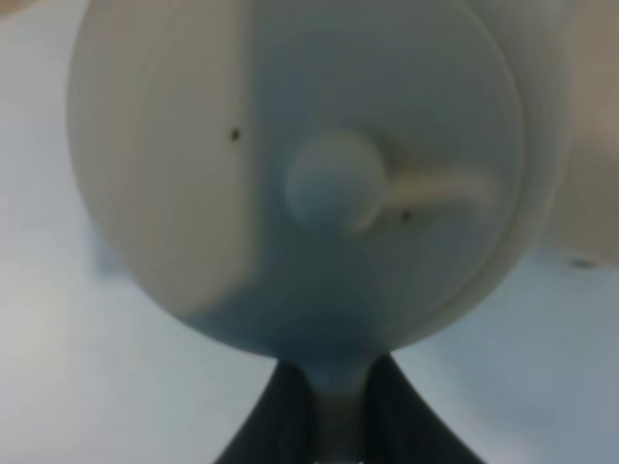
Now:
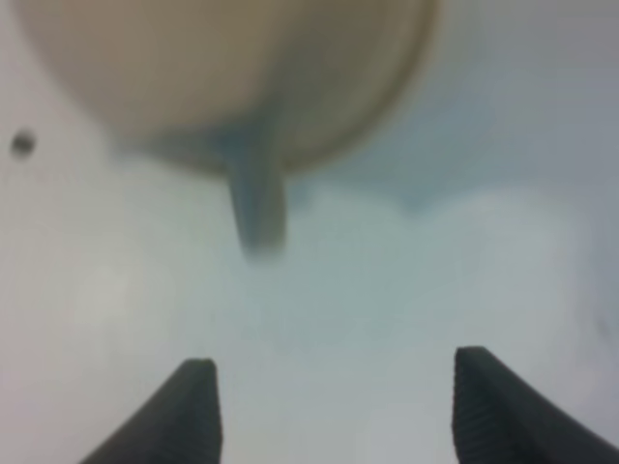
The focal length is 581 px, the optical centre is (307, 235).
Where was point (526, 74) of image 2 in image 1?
out of view
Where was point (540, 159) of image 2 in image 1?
out of view
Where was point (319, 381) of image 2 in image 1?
[593, 433]
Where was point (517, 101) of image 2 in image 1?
out of view
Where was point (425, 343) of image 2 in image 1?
out of view
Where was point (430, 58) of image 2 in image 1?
out of view
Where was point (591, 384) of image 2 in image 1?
out of view
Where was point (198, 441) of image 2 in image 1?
on the gripper
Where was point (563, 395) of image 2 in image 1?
out of view
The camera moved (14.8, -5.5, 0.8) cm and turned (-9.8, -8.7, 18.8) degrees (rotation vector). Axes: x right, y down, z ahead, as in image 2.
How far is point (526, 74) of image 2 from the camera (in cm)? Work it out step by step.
In image 1: out of view, so can't triangulate
Estimated depth ~ 17.6 cm
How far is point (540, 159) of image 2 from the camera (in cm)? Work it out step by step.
In image 1: out of view, so can't triangulate
Estimated depth ~ 18.4 cm
